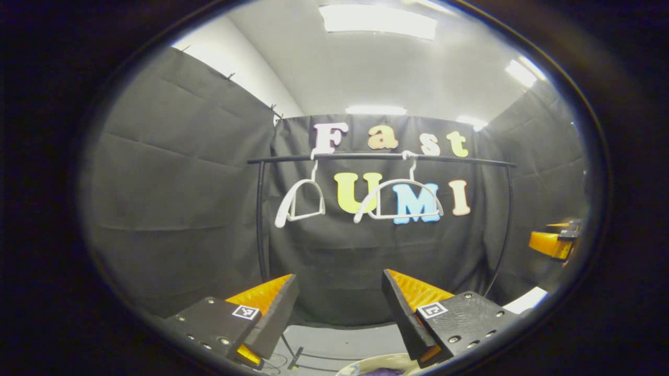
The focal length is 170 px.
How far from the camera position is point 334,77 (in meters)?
2.34

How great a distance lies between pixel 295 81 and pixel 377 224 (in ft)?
10.69

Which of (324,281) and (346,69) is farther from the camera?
(346,69)

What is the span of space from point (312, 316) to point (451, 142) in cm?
218.2

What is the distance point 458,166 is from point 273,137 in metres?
1.71

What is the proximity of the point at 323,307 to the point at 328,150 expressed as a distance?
157.3 centimetres

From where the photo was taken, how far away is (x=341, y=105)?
324.3 centimetres

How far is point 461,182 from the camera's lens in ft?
3.36

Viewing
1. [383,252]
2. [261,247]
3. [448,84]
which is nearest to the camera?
[261,247]

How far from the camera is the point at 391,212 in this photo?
115.0 cm

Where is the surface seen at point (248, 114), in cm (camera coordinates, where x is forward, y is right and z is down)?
(117.5, -74.9, -75.7)

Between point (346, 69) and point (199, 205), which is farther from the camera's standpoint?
point (346, 69)

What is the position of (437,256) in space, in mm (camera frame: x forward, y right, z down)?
(1010, 786, 563)

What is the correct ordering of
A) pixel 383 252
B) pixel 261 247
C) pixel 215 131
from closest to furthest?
pixel 261 247 → pixel 215 131 → pixel 383 252

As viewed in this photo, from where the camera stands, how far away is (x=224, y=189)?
0.92 metres

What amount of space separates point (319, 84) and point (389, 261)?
3390 millimetres

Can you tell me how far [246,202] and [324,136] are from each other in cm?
93.7

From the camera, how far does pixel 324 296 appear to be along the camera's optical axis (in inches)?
43.77

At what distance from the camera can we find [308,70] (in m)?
2.22

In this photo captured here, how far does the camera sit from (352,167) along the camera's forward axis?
4.171 ft

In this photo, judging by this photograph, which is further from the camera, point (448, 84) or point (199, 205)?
point (448, 84)

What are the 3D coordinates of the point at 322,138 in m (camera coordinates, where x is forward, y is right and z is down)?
(1.464, -0.104, -0.548)

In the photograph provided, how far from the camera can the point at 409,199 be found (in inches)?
43.31
